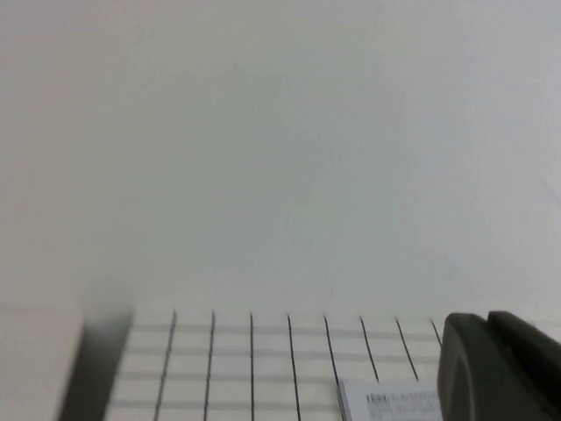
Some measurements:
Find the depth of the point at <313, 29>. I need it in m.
Looks like 0.521 meters.
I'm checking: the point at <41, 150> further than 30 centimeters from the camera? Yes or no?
Yes
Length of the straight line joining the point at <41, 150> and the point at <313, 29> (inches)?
Approximately 12.1 inches.
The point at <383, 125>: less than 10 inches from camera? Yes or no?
No
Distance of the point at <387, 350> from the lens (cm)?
It's 66.8 centimeters away.
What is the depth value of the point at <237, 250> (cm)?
About 63.0 centimeters.
